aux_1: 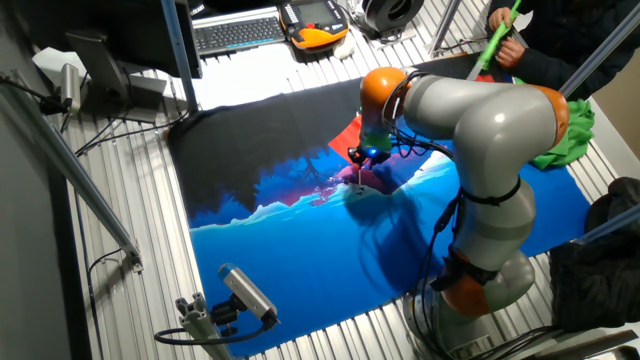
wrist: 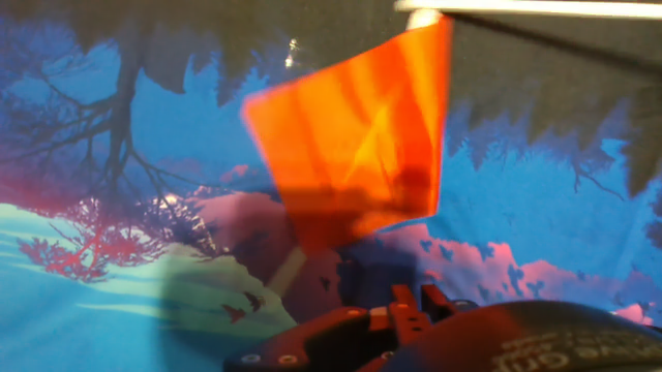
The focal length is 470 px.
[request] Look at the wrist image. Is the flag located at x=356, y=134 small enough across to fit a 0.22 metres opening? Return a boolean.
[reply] True
